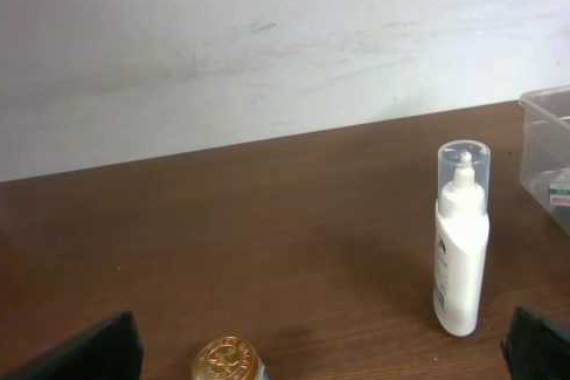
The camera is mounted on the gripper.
<question>Panning a tight window horizontally from the bottle at column 461, row 221 toward the jar: is that a pan to the left or right?</question>
<answer>Left</answer>
<question>Suppose the robot picks up the jar, then the bottle at column 461, row 221. Which way does its hand move between the picks, left or right?</question>
<answer>Right</answer>
